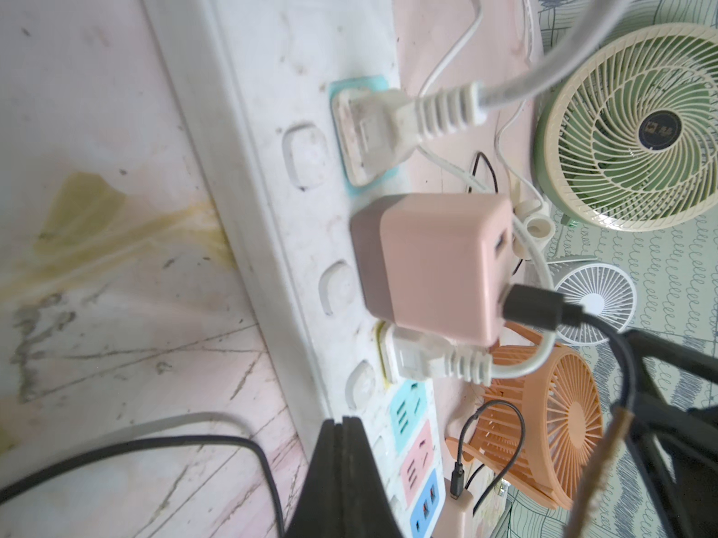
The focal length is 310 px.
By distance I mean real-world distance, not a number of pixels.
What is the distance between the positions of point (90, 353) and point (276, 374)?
0.215 ft

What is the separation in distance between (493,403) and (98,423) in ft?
0.941

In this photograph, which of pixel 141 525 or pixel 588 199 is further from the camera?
pixel 588 199

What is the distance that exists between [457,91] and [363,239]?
0.159ft

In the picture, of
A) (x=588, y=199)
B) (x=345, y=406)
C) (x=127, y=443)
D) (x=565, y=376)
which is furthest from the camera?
(x=588, y=199)

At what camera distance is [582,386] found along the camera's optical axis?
319 millimetres

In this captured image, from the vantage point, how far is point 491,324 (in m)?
0.096

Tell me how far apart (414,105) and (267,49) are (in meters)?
0.041

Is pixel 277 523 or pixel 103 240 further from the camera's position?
pixel 277 523

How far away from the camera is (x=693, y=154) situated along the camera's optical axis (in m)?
0.407

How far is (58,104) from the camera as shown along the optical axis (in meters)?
0.067

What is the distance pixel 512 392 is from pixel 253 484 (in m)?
0.261

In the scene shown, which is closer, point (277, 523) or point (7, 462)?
point (7, 462)

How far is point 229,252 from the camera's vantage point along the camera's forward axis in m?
0.105

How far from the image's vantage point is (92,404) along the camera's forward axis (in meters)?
0.079

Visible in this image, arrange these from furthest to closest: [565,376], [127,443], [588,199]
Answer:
[588,199]
[565,376]
[127,443]

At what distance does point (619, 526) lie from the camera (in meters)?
0.610

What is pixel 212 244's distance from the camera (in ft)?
0.329

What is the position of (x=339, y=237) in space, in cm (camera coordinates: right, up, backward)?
(-0.7, 1.0, -10.5)

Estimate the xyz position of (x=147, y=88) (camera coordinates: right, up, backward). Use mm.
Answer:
(-58, 47, -80)

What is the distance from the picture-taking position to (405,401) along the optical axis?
16.1cm

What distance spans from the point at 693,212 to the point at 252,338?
580 mm

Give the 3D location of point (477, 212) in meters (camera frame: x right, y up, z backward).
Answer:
(0.033, 0.015, -0.088)
